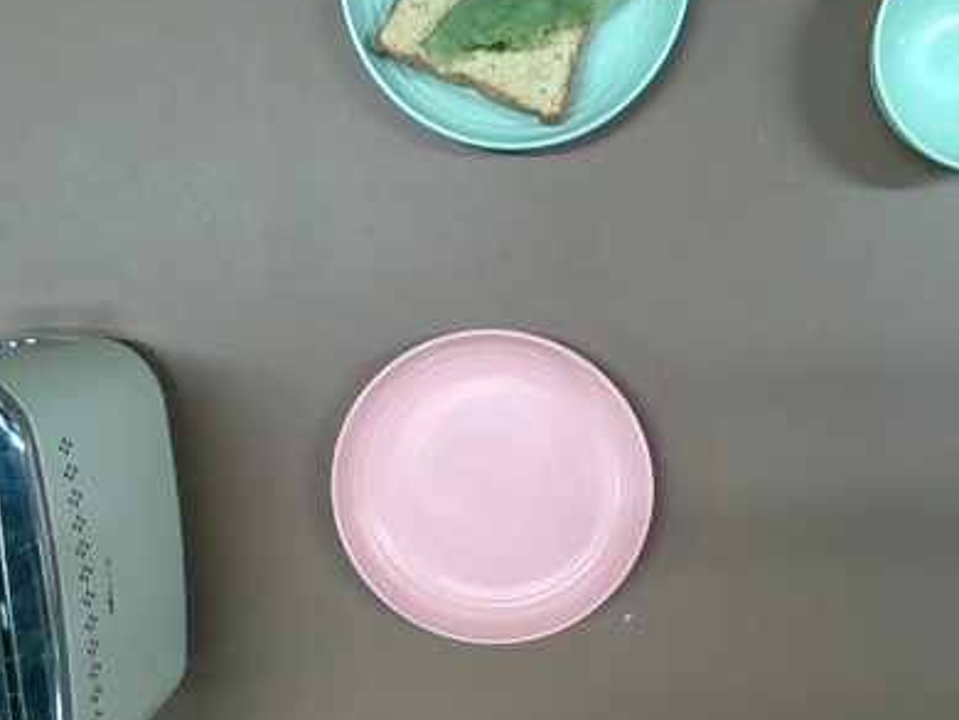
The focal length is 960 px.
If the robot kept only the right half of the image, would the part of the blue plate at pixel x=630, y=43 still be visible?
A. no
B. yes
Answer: B.
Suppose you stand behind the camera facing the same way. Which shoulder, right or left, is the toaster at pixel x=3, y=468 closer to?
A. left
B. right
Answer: A.
